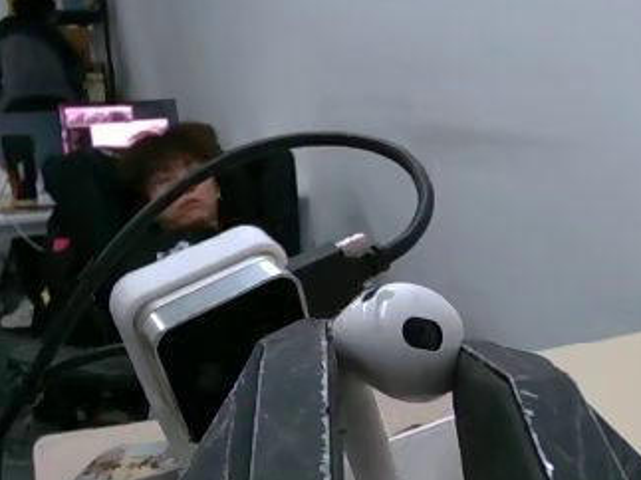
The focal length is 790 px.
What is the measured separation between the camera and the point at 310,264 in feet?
0.738

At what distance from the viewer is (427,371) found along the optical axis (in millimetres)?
94

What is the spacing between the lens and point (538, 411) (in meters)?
0.073

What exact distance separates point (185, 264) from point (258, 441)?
14.4 cm

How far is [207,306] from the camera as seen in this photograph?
7.78 inches

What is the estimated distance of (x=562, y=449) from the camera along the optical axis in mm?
68

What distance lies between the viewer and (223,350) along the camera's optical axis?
20.3 centimetres

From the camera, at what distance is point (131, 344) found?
209mm

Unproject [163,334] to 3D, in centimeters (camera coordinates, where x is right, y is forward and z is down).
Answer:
(-3.9, 19.5, 2.4)

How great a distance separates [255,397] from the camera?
0.076 m

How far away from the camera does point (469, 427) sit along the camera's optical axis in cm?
8.9

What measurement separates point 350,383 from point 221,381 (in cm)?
10.9

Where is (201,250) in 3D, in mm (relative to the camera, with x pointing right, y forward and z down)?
(-32, 213, 3)

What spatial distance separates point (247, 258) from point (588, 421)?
0.145 metres

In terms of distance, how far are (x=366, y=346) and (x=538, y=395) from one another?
0.086 feet

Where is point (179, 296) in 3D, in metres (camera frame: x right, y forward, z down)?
(-0.036, 0.202, 0.015)
